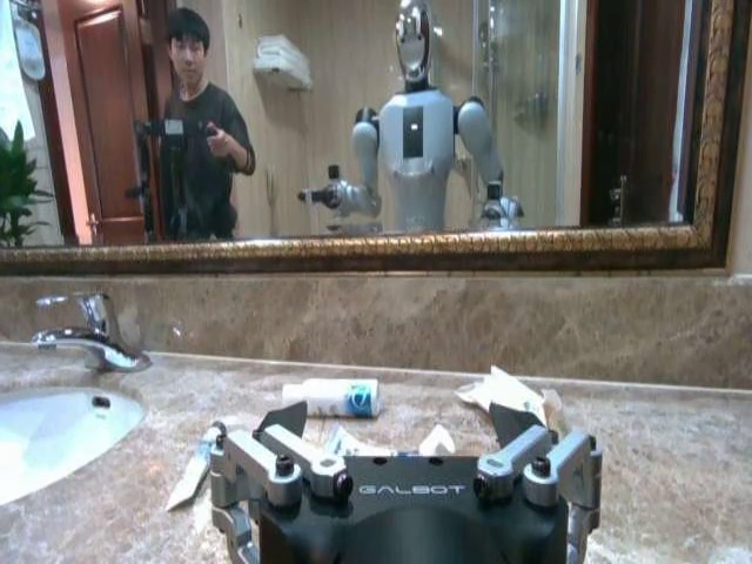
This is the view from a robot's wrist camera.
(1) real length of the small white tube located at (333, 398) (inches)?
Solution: 5.5
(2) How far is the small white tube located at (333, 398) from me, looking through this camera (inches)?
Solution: 21.0
